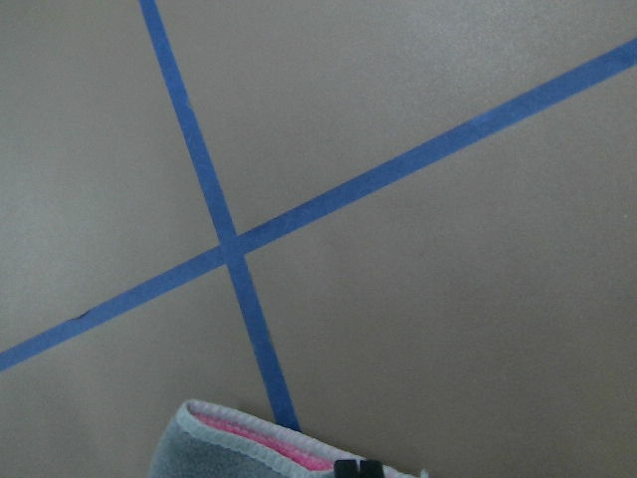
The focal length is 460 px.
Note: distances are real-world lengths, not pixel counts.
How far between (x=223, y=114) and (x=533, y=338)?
179 millimetres

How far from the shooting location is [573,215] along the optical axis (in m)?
0.178

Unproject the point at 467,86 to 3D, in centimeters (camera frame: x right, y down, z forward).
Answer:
(6.5, -6.6, 20.0)

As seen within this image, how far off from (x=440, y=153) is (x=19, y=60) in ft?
0.915

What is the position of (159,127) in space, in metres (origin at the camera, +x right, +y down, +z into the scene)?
(-0.087, -0.060, 0.252)

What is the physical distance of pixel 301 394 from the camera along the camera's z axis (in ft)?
0.659

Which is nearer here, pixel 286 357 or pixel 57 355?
pixel 286 357

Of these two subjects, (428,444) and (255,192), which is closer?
(428,444)

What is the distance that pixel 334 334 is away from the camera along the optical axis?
0.201 meters

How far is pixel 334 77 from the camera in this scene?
0.729 feet

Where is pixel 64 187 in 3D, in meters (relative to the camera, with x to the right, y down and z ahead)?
(-0.148, -0.029, 0.267)

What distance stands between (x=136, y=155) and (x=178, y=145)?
0.027 meters

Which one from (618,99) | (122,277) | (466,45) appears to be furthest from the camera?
(122,277)

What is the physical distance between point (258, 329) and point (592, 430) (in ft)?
0.453

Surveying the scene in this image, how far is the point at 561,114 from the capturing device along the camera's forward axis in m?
0.186

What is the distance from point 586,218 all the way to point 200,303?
17.3cm

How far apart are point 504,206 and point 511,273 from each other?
27 mm

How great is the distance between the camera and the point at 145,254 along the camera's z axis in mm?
240

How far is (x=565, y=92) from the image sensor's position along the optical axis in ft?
0.612

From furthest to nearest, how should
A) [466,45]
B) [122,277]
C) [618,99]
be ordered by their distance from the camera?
[122,277], [466,45], [618,99]

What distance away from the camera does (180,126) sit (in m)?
0.247

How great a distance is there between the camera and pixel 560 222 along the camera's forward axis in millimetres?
179

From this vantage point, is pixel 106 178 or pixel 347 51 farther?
pixel 106 178
